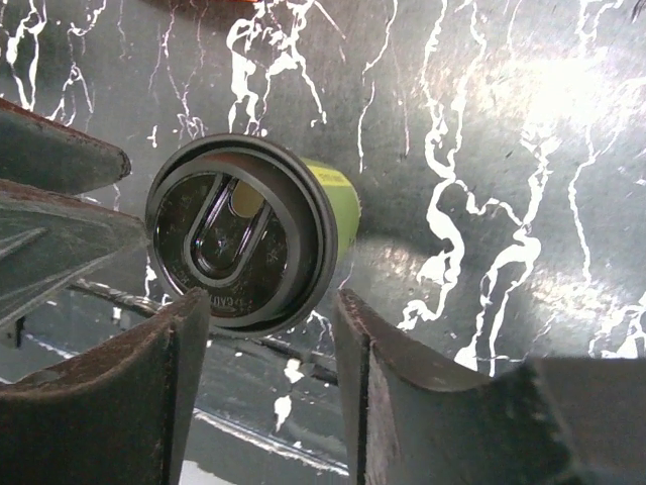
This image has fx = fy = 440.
Q1. Need to know the nearer one: point (291, 316) or point (512, 194). Tell me briefly.
A1. Point (291, 316), I think.

Q2. Need to know the nearer one: point (420, 200) or point (359, 354). Tell me briefly.
A2. Point (359, 354), I think.

Q3. Need to know the nearer one: point (551, 262) or point (185, 323). Tell me briefly.
A3. Point (185, 323), I think.

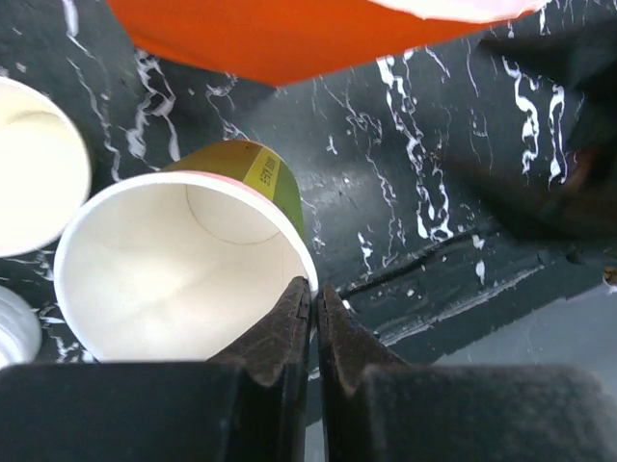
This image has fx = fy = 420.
Q4. Need to know the nearer one: point (314, 308) or point (240, 424). Tell me briefly.
A4. Point (240, 424), I think.

Q5. Need to know the nearer one: point (293, 272) or point (65, 63). Tell me briefly.
A5. Point (293, 272), I think.

Q6. Need to know the nearer one: point (364, 64) or point (488, 352). Tell me briefly.
A6. Point (364, 64), I think.

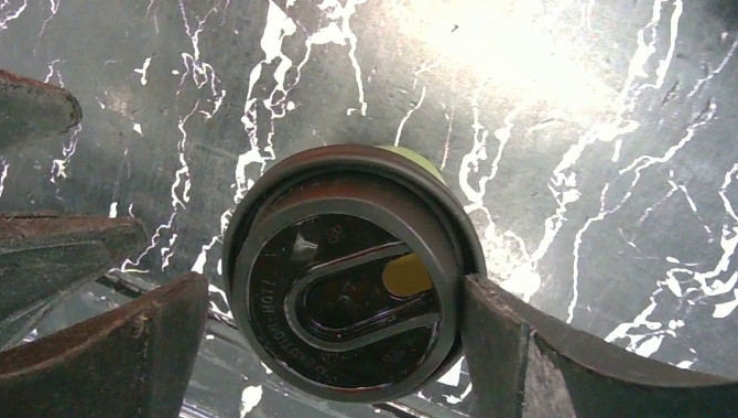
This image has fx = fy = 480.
Q7. Need to know the nearer one: point (60, 315) or point (317, 159). Tell me briefly.
A7. Point (317, 159), I think.

Q8. Need to know the nearer one: point (727, 336) or point (663, 381). Tell me briefly.
A8. Point (663, 381), I think.

